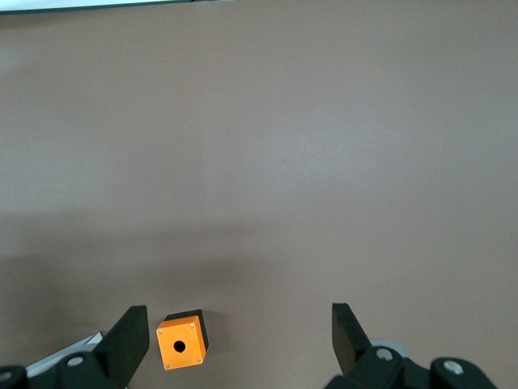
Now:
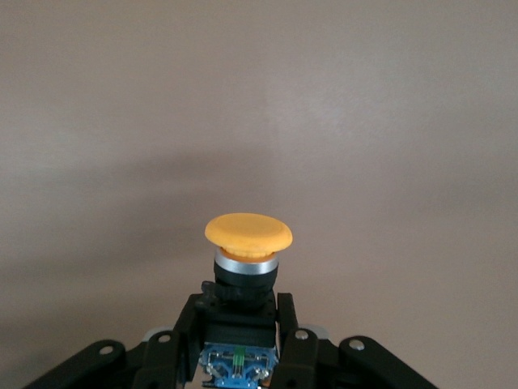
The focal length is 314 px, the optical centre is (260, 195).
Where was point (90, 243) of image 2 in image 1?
[76, 201]
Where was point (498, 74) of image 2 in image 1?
[357, 100]
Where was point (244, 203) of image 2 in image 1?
[183, 178]
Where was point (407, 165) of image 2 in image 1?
[297, 158]
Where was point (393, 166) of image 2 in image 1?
[287, 159]
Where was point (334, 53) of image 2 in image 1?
[247, 82]
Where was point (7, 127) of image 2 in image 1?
[34, 120]
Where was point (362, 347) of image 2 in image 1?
on the gripper
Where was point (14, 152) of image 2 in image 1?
[36, 136]
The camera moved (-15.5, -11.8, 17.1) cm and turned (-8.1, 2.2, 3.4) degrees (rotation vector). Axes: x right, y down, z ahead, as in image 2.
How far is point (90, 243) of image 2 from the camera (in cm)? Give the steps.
Match in image 1: (76, 201)
Lens distortion: small
Without the rotation = (76, 201) rotated by (8.1, -2.2, -3.4) degrees = (58, 168)
Shift in y = 168 - 243 = -75 px
Pixels from centre = 168 - 195 = -27 px
Depth = (focal length * move down - pixels from centre * move ahead) / shift = (314 * (-11.8) - (-27) * 17.1) / (-75) = (-3705.2 - (-461.7)) / (-75) = -3243.5 / (-75) = 43.2 cm
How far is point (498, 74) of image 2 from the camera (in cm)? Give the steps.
Match in image 1: (357, 100)
Lens distortion: small
Without the rotation = (357, 100) rotated by (8.1, -2.2, -3.4) degrees = (342, 45)
Shift in x = 342 - 498 = -156 px
Pixels from centre = 342 - 260 = 82 px
Depth = (focal length * move right - pixels from centre * move ahead) / shift = (314 * (-15.5) - 82 * 17.1) / (-156) = (-4867 - 1402.2) / (-156) = -6269.2 / (-156) = 40.2 cm
